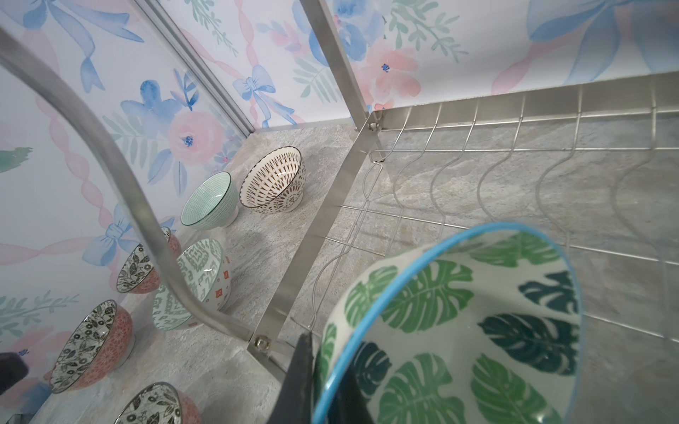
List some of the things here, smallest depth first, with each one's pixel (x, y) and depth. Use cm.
- red floral bowl: [104, 339], 33.0 cm
- red floral bowl: [137, 275], 43.9 cm
- light green bowl: [213, 204], 47.5 cm

